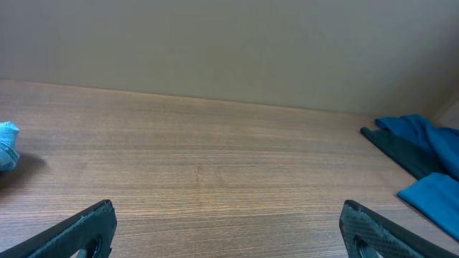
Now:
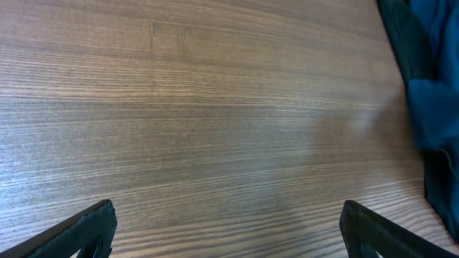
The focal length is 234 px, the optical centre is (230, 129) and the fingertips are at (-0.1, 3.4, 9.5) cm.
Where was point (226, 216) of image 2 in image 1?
out of view
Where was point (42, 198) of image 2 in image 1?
out of view
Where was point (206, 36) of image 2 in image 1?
[235, 170]
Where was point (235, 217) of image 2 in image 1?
out of view
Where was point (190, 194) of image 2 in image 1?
out of view
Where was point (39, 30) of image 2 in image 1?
[127, 178]
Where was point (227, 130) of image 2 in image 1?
[265, 234]
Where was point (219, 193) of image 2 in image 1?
out of view
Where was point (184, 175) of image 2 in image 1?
out of view
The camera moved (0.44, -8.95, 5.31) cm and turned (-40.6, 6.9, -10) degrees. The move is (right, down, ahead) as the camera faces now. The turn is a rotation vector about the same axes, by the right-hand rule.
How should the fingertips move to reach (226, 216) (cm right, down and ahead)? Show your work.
Match in image 1: out of view, so can't triangulate
Depth by eye ≈ 23.3 cm
Right of the camera = (x − centre x) × depth ÷ focal length = (226 − 230) × 23.3 ÷ 234 = -0.4 cm
Down from the camera = (y − centre y) × depth ÷ focal length = (216 − 129) × 23.3 ÷ 234 = 8.7 cm
From the fingertips = (right, down, depth) − fingertips = (-0.4, 8.7, 23.3) − (-0.1, 3.4, 9.5) = (-0.3, 5.3, 13.8) cm
Between the fingers? no
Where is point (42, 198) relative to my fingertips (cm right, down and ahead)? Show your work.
Match in image 1: out of view, so can't triangulate
Depth by eye ≈ 18.0 cm
Right of the camera ≈ -14.7 cm
Down from the camera ≈ 5.4 cm
From the fingertips = (right, down, depth) − fingertips = (-14.7, 5.4, 18.0) − (-0.1, 3.4, 9.5) = (-14.6, 2.0, 8.5) cm
Between the fingers? no
